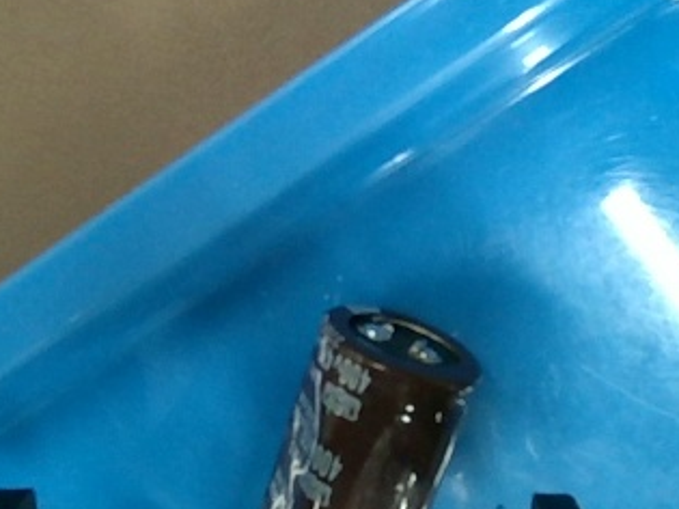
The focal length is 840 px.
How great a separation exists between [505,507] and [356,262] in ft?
0.197

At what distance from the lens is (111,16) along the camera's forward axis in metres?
0.157

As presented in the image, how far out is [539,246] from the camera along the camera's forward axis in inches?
6.27

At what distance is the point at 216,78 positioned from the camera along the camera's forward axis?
15.8cm

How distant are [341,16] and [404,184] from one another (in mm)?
33

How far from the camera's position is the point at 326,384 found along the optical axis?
0.468ft

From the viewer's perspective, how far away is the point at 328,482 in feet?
0.468

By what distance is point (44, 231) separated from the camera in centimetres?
16.8

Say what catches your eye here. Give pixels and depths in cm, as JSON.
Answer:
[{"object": "brown capacitor", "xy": [356, 490], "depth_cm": 14.1}, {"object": "tray", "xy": [287, 160], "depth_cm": 13.0}]

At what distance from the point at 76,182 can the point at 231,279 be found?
3.6 centimetres

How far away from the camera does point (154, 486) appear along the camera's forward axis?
17.7cm

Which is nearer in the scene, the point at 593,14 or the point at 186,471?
the point at 593,14

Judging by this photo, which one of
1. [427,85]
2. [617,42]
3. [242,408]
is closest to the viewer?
[427,85]

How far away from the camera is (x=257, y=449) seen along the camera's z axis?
0.173 metres

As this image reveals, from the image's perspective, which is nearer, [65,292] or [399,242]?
[65,292]

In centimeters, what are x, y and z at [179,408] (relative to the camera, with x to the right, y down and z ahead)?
(-3.3, 3.1, 17.2)

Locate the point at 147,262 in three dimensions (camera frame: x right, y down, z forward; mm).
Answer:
(-31, 1, 135)

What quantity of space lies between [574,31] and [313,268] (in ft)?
0.212
